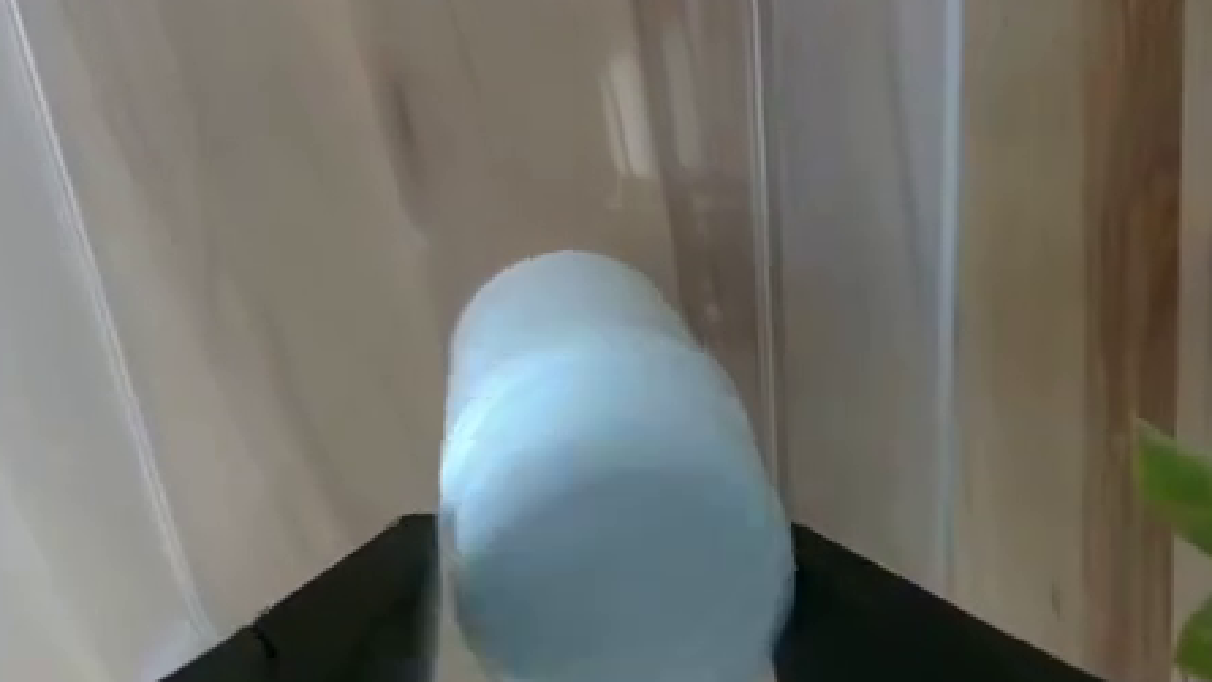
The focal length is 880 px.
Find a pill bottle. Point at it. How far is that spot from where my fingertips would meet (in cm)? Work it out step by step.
Where the fingertips would meet: at (617, 569), depth ≈ 11.0 cm
Pill bottle: at (610, 531), depth ≈ 8.9 cm
Forward = object depth - fingertip depth = 8.9 - 11.0 = -2.1 cm
Right of the fingertips ≈ -0.3 cm
Down from the fingertips ≈ -0.7 cm
Distance = sqrt(forward^2 + right^2 + down^2) = sqrt((-2.1)^2 + (-0.3)^2 + (-0.7)^2) = 2.2 cm
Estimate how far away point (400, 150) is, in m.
0.149
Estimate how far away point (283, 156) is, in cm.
15.0
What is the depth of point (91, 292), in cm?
15.8
